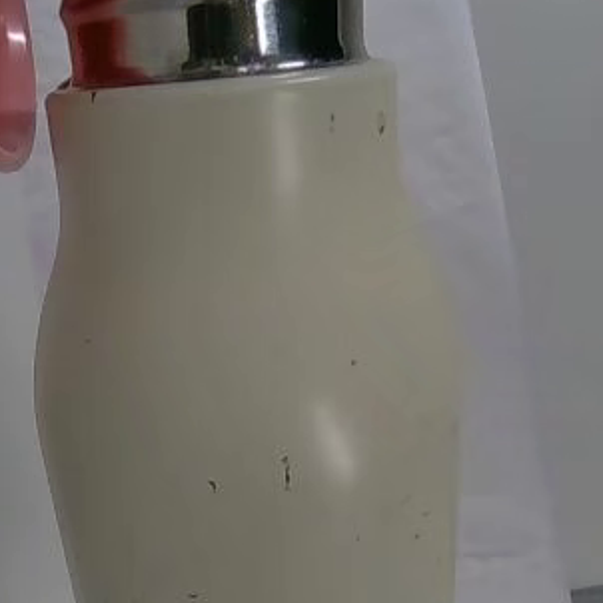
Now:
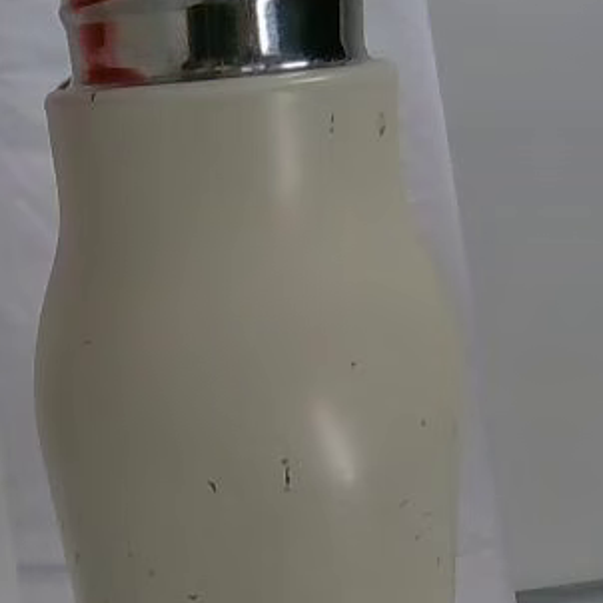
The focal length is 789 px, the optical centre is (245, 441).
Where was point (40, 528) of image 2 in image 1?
hidden
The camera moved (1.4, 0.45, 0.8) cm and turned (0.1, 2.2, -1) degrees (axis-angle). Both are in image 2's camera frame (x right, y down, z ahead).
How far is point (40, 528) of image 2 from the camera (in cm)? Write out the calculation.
Same point in image 1: hidden, so can't triangulate
Estimated depth ≈ 50.3 cm
